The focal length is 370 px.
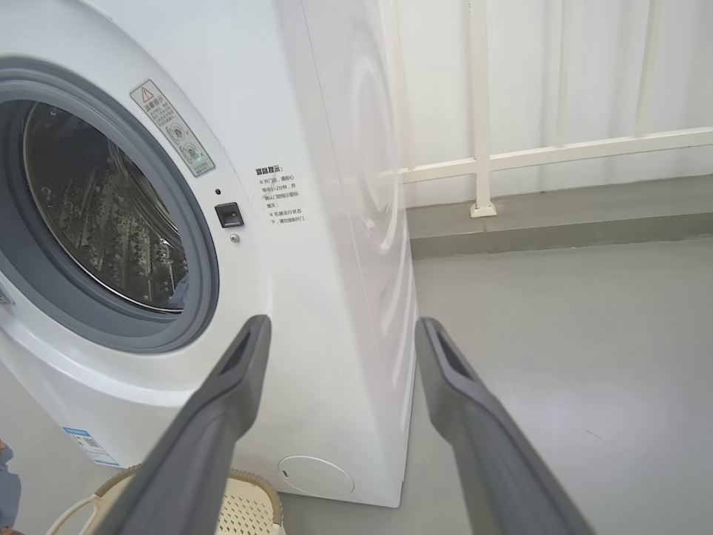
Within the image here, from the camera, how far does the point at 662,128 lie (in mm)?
939

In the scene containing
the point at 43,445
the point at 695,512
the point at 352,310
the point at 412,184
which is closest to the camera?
the point at 352,310

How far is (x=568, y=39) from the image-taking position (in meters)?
0.86

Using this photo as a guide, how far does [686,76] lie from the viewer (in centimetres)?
87.4

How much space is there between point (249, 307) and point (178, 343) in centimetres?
12.5

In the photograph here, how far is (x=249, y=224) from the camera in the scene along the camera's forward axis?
1.012ft

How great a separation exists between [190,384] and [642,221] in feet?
3.46

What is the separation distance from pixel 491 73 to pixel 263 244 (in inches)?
35.13

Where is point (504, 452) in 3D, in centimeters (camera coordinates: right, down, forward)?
(2.5, 3.1, 6.3)

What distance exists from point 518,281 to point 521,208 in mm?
285

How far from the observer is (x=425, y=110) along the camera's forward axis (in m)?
0.98

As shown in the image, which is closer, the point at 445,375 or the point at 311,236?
the point at 445,375

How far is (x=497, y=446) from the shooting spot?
0.06 metres

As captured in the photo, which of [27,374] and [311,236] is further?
[27,374]

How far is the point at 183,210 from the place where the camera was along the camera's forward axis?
1.033 feet

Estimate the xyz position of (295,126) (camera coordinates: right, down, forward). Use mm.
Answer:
(-41, -95, 243)

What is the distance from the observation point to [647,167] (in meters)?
1.05

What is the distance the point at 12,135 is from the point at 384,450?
554 mm

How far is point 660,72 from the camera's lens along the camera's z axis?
0.88m

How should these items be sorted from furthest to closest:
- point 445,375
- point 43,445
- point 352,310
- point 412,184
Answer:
point 412,184, point 43,445, point 352,310, point 445,375

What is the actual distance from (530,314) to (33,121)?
89.4 centimetres

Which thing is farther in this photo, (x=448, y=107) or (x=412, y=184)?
(x=412, y=184)

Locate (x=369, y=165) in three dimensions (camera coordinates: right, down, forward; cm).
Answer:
(1.4, -11.3, 40.4)
